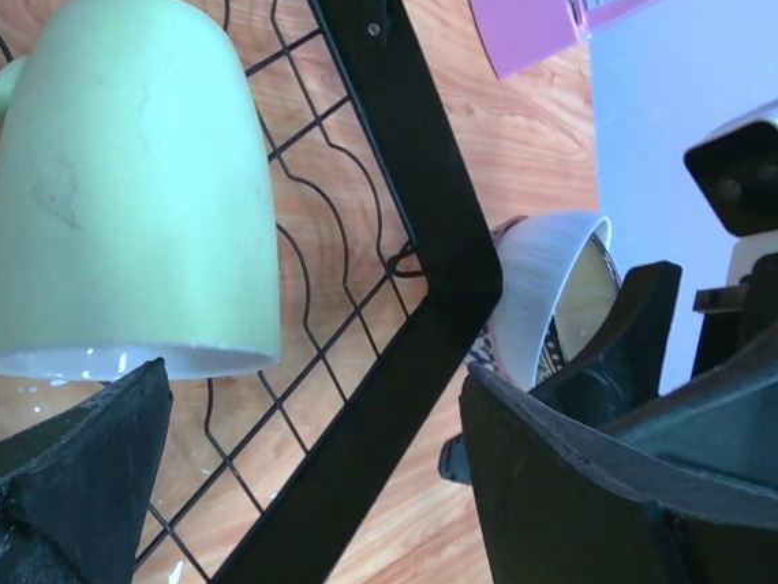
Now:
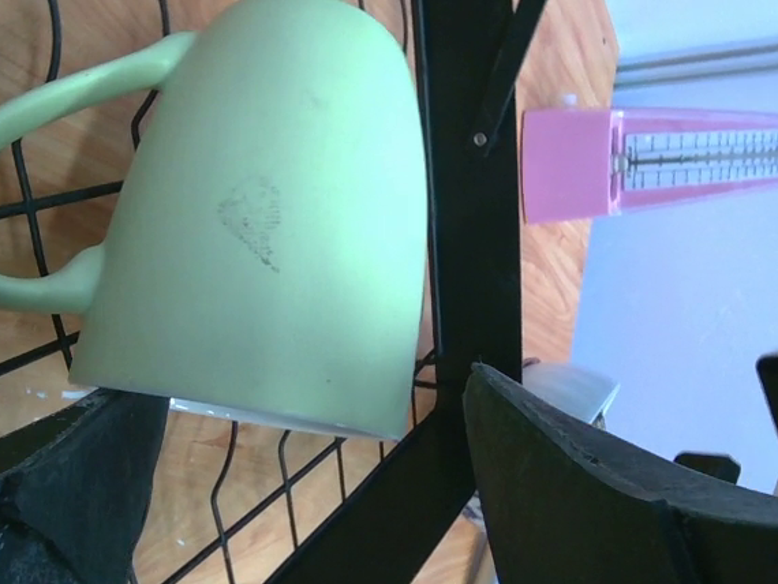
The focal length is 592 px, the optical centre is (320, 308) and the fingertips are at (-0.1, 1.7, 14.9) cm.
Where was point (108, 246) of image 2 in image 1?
out of view
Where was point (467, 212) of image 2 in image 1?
[391, 103]
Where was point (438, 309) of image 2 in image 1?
[399, 201]
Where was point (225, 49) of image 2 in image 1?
[39, 58]
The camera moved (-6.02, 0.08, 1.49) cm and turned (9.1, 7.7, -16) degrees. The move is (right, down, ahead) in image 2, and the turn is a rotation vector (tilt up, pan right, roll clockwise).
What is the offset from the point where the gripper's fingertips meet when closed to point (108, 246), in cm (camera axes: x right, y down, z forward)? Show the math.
Same point in image 1: out of view, so can't triangulate
Depth by eye ≈ 13.0 cm
Right of the camera = (x - centre x) * depth / focal length = (108 - 320) * 13.0 / 592 = -4.7 cm
Down from the camera = (y - centre y) * depth / focal length = (246 - 308) * 13.0 / 592 = -1.4 cm
Offset = (right, down, depth) - fingertips = (-4.7, -1.4, 13.0) - (-0.1, 1.7, 14.9) = (-4.6, -3.1, -1.9) cm
Would the fingertips close on that exact spot? no
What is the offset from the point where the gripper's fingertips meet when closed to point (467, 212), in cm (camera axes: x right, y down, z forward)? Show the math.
Same point in image 1: (391, 103)
Lens distortion: small
With the camera's turn undone = (391, 103) rotated by (-9.1, -7.7, 16) degrees = (349, 219)
Parallax in x = 349 - 467 = -118 px
Pixels from centre = 349 - 320 = 29 px
Depth = (focal length * move right - pixels from centre * move ahead) / parallax = (592 * (-6.02) - 29 * 1.49) / (-118) = (-3563.84 - 43.21) / (-118) = -3607.05 / (-118) = 30.6 cm
Right of the camera = (x - centre x) * depth / focal length = (467 - 320) * 30.6 / 592 = 7.6 cm
Down from the camera = (y - centre y) * depth / focal length = (212 - 308) * 30.6 / 592 = -5.0 cm
Offset = (right, down, depth) - fingertips = (7.6, -5.0, 30.6) - (-0.1, 1.7, 14.9) = (7.7, -6.7, 15.7) cm
Would the fingertips close on that exact spot? no
